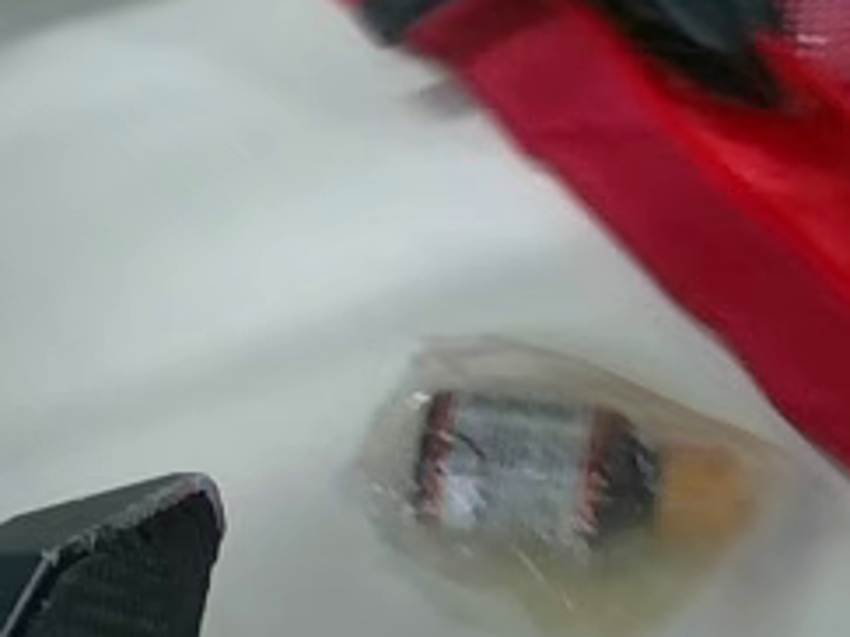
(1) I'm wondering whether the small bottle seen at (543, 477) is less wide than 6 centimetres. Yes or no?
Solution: yes
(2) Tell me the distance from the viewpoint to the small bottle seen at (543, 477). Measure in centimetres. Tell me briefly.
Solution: The estimated depth of the small bottle seen at (543, 477) from the camera is 26.3 centimetres.
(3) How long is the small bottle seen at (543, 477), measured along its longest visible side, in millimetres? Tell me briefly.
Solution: At its longest, the small bottle seen at (543, 477) measures roughly 65 millimetres.
